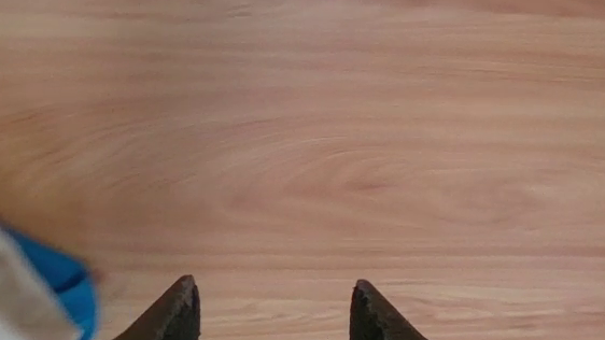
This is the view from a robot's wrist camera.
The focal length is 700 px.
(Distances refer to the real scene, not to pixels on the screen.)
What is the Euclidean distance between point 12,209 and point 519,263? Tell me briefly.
Going straight from point 12,209 to point 519,263 covers 251 millimetres.

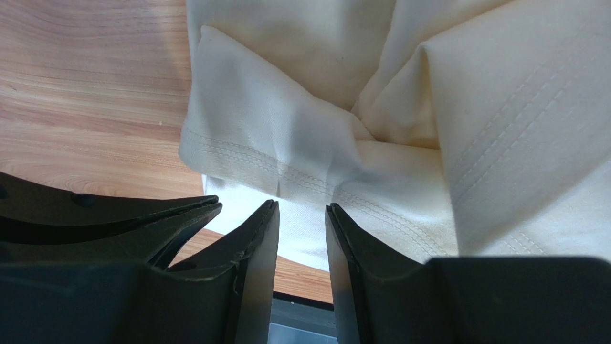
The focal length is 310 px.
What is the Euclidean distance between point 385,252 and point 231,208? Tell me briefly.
Going straight from point 385,252 to point 231,208 covers 132 millimetres.

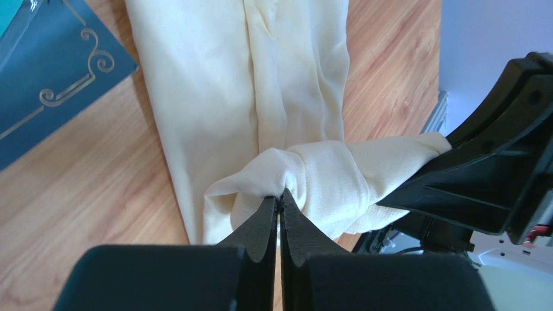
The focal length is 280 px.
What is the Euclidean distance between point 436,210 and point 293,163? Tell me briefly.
Going straight from point 436,210 to point 293,163 covers 117 millimetres.

